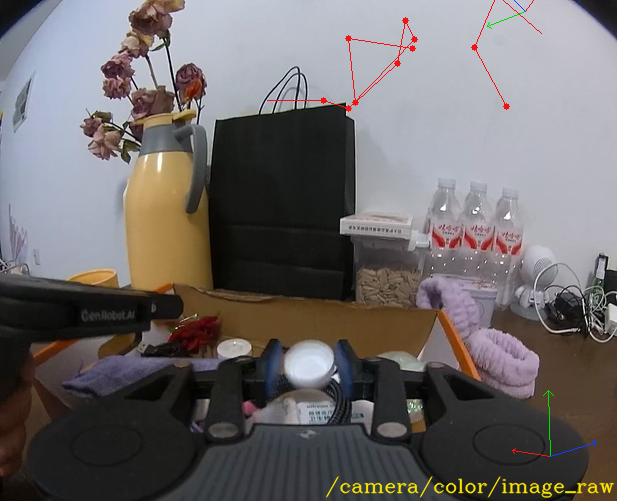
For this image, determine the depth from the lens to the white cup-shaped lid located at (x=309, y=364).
14.2 centimetres

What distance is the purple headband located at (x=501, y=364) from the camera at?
22.4 centimetres

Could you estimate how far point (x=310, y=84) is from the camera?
48.5 centimetres

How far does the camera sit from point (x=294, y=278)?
47.7 centimetres

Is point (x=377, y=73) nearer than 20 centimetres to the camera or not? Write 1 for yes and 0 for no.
0

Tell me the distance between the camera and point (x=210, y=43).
50.3 centimetres

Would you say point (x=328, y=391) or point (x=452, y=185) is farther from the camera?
Point (x=452, y=185)

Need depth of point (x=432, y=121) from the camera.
44.2 centimetres

